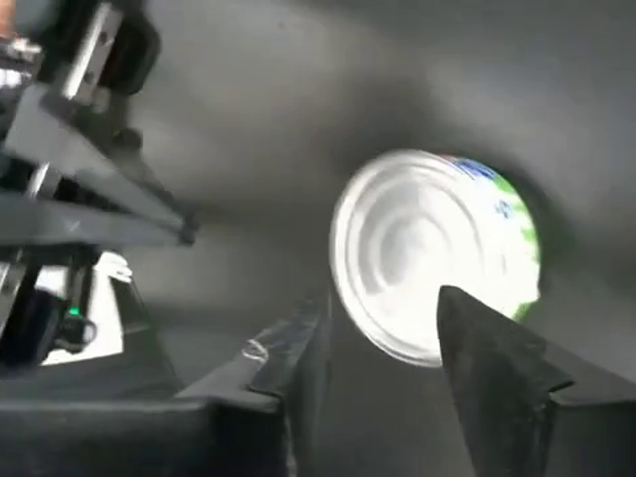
Input: Which is nearer to us in this shot, the point at (x=443, y=412) or the tin at (x=435, y=259)?
Output: The tin at (x=435, y=259).
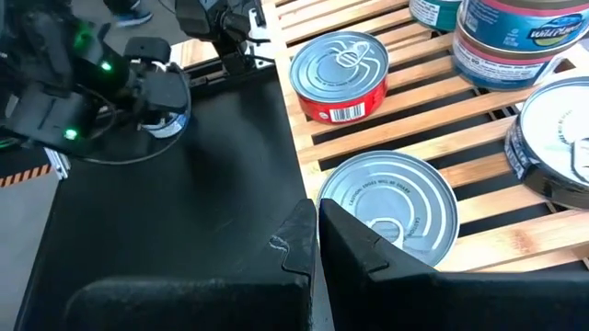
Input: Which is nearer to us in this shot, the silver-lidded tin at (x=391, y=207) or the red-labelled tin at (x=340, y=74)?
Output: The silver-lidded tin.
